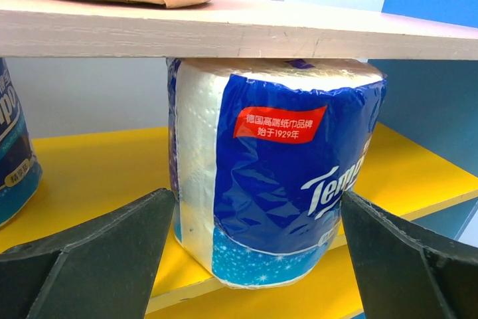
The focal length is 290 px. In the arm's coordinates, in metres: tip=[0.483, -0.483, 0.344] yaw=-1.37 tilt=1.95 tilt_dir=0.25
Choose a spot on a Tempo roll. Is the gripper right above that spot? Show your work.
Tempo roll: pixel (278, 173)
Where the gripper would land: (255, 195)
Offset right in the image ≈ 0.007 m
Offset up in the image ≈ -0.024 m (measured parallel to the ground, though from here the point appears above the landing spot)
Image right, in the arm's axes = (cos(yaw), sin(yaw)) = (cos(-1.37), sin(-1.37)) = (0.199, -0.980)
Image up, in the arm's axes = (-sin(yaw), cos(yaw)) = (0.980, 0.199)
Move = offset right × image right + offset up × image up = 0.007 × (0.199, -0.980) + (-0.024) × (0.980, 0.199) = (-0.022, -0.012) m
Target = tip + move = (0.483, -0.483) + (-0.022, -0.012) = (0.461, -0.495) m
Length of the move = √((-0.022)² + (-0.012)²) = 0.025 m
Lined up (within 0.02 m)? 0.025 ≥ 0.02, so no
